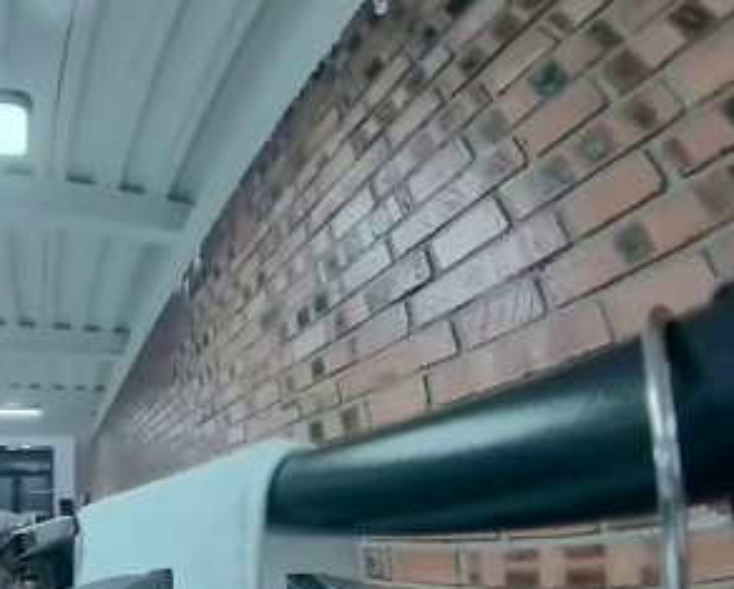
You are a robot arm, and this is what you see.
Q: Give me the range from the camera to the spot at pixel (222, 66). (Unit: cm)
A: Approximately 126 cm.
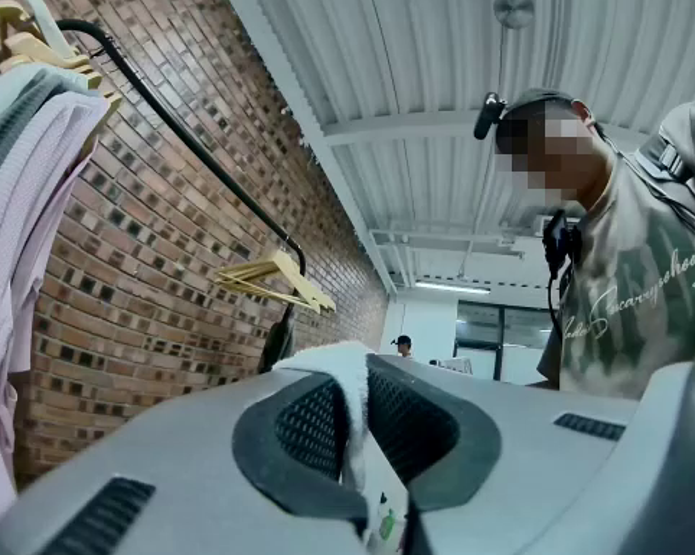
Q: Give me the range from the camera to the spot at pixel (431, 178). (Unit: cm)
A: Approximately 195 cm.
